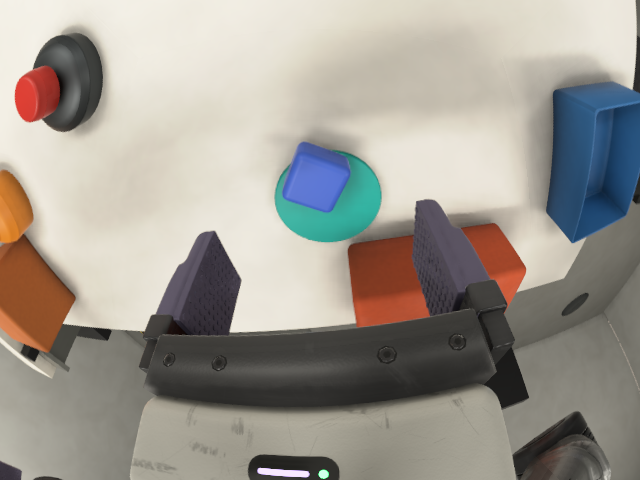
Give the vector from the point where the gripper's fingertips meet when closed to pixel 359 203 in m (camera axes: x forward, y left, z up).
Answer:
(0.115, -0.038, 0.036)

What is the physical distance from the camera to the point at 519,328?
2.285 meters

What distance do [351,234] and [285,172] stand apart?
93 mm

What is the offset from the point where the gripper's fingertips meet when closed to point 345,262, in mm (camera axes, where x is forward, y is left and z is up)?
(174, -30, -23)

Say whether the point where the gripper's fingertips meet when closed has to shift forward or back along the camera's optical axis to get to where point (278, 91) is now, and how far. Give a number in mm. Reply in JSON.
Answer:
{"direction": "forward", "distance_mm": 52}

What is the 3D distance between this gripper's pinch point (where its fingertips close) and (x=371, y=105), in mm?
131

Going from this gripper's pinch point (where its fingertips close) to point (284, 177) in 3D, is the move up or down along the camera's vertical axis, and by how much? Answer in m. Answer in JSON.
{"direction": "up", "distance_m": 0.057}

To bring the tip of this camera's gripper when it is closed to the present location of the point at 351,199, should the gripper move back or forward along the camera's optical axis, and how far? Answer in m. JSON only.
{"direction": "forward", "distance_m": 0.112}

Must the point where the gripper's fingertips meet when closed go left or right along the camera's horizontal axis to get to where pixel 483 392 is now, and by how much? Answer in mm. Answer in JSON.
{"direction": "right", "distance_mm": 37}

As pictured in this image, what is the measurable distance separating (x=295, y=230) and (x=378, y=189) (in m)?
0.091

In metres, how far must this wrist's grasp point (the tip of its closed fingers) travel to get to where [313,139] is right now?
0.117

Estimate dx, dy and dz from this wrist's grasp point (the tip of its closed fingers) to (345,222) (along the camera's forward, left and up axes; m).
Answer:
(0.129, -0.026, 0.020)

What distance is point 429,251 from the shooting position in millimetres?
101

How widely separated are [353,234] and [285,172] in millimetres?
94

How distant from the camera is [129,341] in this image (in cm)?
231.1

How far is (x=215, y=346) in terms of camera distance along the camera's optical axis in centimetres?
6.7

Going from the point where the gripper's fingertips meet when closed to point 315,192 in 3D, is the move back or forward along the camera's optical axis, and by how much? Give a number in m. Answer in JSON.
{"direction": "forward", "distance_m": 0.070}

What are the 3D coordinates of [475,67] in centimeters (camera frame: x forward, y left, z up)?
(16.1, -12.7, 14.1)

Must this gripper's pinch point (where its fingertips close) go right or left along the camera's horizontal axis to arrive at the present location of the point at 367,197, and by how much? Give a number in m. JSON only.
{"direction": "right", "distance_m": 0.045}

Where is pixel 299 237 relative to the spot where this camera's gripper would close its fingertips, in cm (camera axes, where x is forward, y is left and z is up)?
(14.9, 2.0, 0.5)
